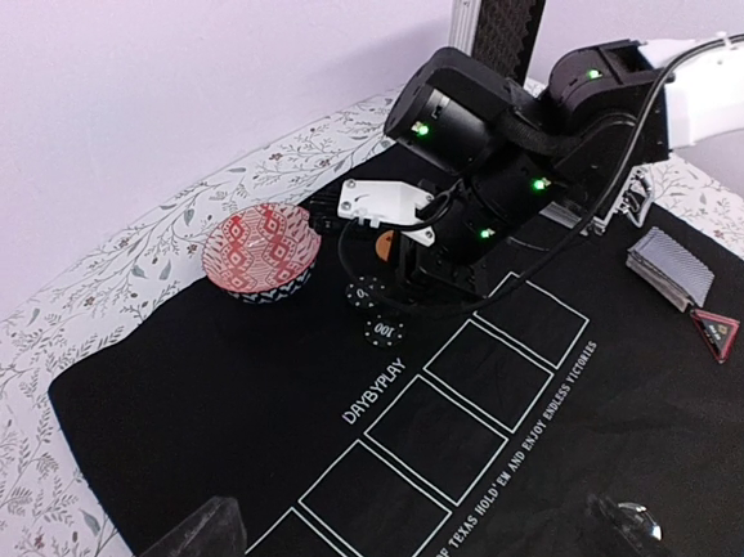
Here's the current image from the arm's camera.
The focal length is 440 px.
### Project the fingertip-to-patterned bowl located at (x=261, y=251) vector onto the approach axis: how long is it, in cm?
35.9 centimetres.

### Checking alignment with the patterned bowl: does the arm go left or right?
Left.

